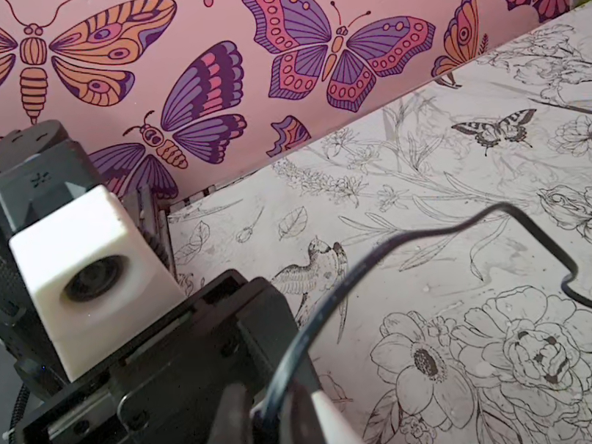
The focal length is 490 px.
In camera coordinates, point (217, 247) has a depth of 23 inches.
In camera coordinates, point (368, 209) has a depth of 22 inches.
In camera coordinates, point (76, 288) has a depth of 6 inches.
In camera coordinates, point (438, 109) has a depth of 25 inches.
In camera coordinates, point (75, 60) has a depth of 23 inches.
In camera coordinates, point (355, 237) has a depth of 21 inches.
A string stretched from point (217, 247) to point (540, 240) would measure 13 inches.
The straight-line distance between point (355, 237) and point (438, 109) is 8 inches.
